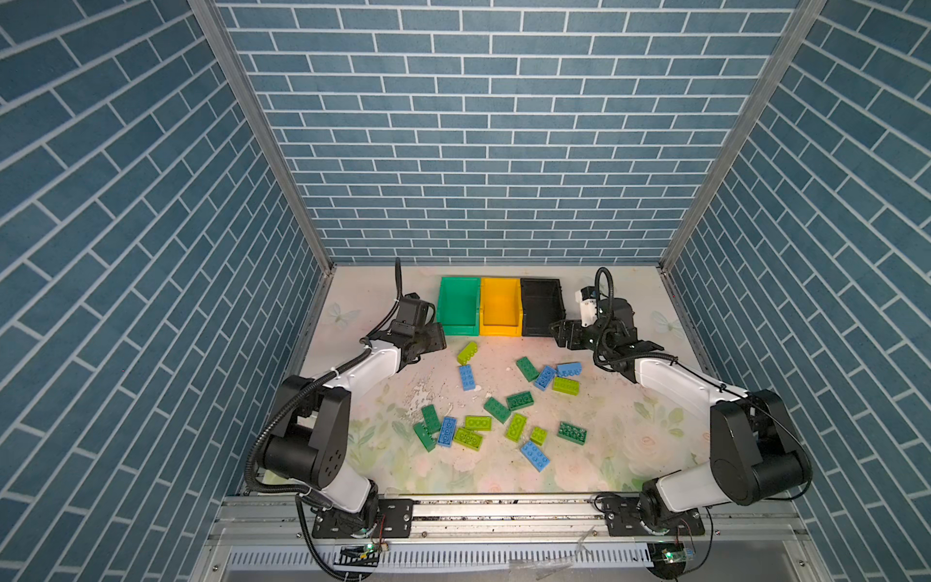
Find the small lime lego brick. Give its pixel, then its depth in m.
(539, 435), 0.853 m
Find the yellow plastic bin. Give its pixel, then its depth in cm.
(501, 297), 112.9 cm
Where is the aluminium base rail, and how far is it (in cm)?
(508, 540), 73.2 cm
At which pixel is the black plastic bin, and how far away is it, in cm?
(549, 320), 90.5 cm
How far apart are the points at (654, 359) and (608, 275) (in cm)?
17.8
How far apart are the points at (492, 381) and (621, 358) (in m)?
0.391
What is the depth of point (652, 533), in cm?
73.4
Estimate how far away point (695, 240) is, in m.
1.131
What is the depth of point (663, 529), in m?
0.697
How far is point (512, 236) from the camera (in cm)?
118.0
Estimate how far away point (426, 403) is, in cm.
92.2
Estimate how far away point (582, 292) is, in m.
0.838
